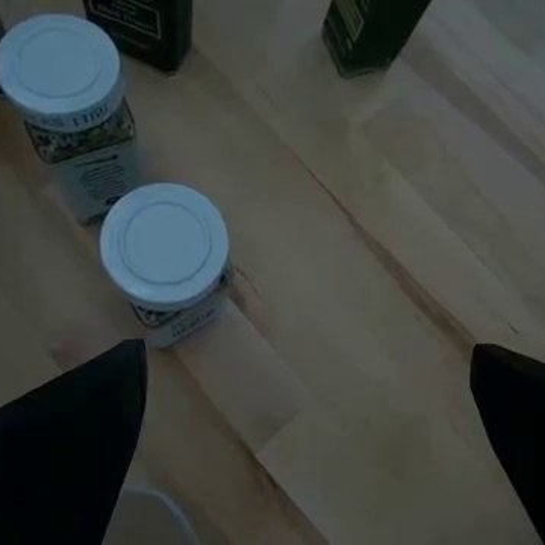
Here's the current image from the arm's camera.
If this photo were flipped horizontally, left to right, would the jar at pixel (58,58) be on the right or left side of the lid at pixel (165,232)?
right
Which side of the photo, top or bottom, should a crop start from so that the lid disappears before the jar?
bottom
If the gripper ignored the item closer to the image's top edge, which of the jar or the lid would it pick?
the lid
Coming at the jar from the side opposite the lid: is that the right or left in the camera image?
left
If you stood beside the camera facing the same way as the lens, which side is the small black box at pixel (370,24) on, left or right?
right
